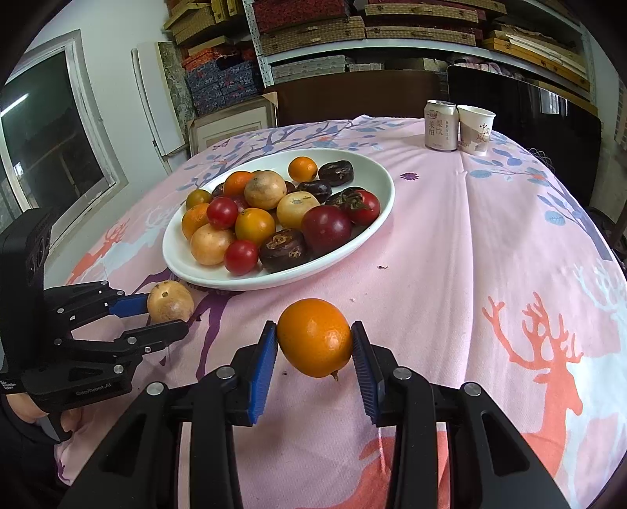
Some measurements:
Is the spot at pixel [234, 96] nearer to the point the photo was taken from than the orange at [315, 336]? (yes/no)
No.
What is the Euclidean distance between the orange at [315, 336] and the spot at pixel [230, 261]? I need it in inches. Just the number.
4.5
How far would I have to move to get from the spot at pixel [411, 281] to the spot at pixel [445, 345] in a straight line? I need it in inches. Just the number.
2.3
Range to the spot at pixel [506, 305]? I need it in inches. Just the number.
5.4
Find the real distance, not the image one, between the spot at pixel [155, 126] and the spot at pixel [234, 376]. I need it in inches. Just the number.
64.5
